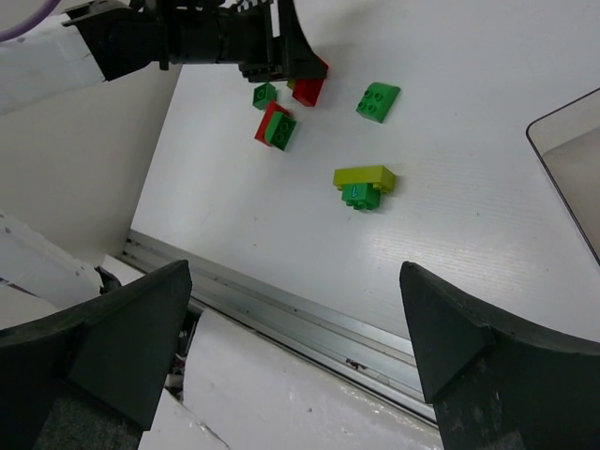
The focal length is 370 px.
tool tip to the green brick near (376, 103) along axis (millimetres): 307
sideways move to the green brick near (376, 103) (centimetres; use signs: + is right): 8.4
